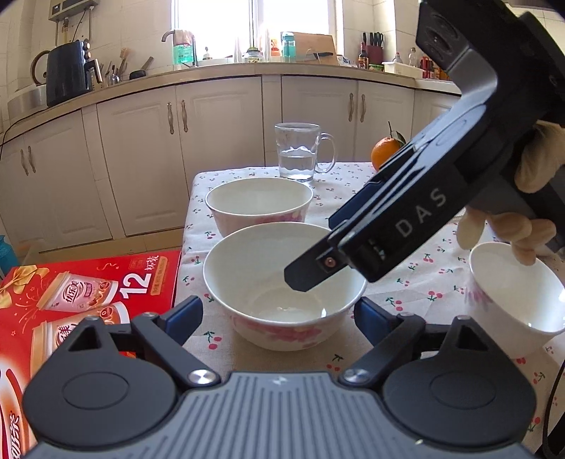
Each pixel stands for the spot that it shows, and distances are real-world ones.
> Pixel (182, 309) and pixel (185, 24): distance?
1.790 m
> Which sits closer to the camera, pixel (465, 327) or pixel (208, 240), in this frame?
Pixel (465, 327)
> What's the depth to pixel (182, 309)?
0.116 m
